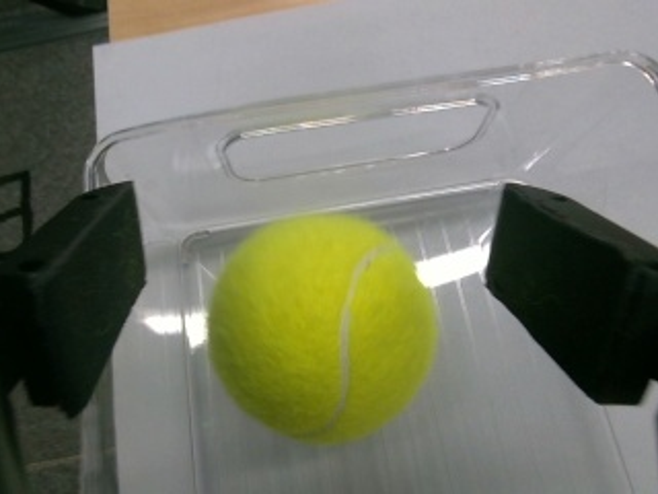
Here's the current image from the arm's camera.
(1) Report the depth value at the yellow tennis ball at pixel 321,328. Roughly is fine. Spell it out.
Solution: one hundred thirteen millimetres
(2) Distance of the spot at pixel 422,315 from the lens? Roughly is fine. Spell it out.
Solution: one hundred twenty-eight millimetres
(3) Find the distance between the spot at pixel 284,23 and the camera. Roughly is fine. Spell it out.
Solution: two hundred twenty-nine millimetres
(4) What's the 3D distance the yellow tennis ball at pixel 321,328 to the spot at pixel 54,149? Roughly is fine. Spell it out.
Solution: one thousand sixty-eight millimetres
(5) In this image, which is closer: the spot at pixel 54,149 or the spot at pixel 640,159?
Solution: the spot at pixel 640,159
